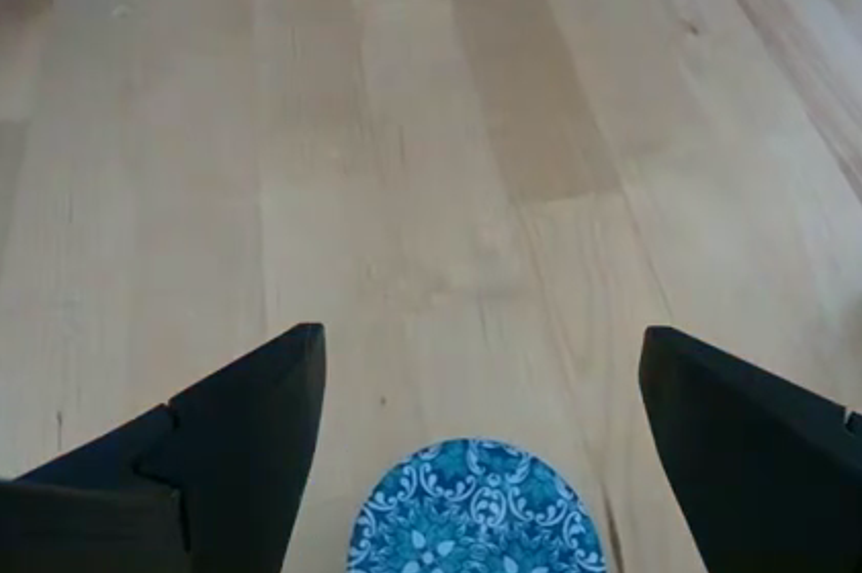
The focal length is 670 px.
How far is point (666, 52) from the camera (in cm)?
31.1
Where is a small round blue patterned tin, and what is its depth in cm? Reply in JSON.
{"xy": [476, 529], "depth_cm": 16.3}
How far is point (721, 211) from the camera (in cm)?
26.4
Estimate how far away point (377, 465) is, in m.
0.209
